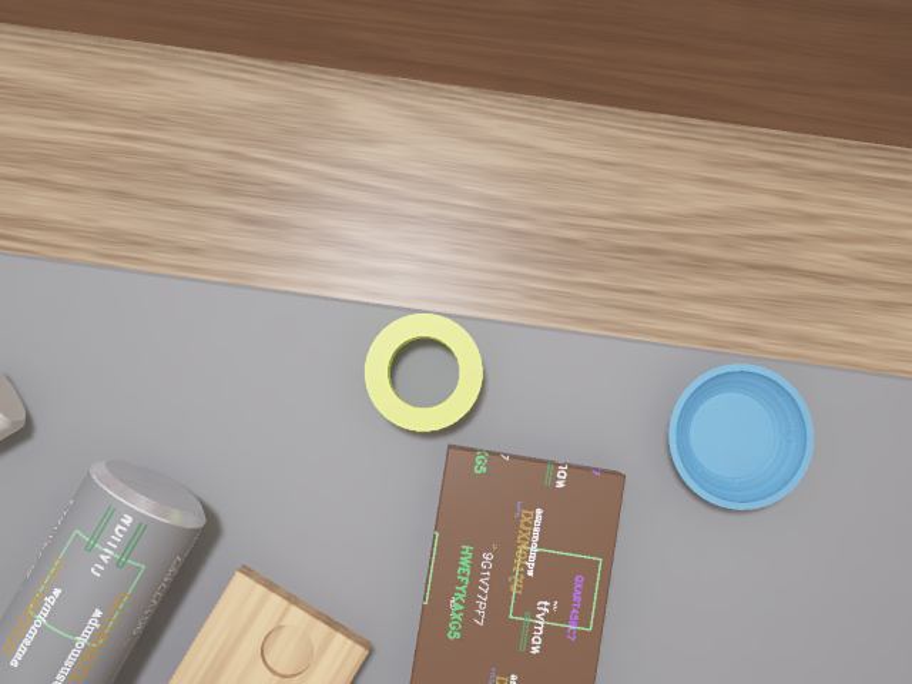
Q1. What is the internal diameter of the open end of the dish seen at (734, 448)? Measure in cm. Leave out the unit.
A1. 5.8

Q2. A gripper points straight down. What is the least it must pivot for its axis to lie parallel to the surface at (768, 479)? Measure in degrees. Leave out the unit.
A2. 41

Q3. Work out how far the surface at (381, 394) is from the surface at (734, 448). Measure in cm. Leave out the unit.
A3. 16.3

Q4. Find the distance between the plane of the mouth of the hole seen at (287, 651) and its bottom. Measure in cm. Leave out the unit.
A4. 0.5

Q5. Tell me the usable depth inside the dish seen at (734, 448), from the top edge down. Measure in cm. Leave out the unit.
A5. 1.3

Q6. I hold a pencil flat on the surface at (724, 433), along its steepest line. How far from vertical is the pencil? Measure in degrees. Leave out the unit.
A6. 90

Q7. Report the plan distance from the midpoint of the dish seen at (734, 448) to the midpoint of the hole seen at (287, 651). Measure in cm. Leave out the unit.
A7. 22.1

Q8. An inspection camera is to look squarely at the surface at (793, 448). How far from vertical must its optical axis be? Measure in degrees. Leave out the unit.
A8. 53

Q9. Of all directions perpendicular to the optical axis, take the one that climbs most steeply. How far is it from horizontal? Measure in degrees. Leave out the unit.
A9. 3

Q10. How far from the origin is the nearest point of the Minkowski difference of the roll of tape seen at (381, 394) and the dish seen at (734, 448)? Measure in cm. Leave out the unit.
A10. 8.6

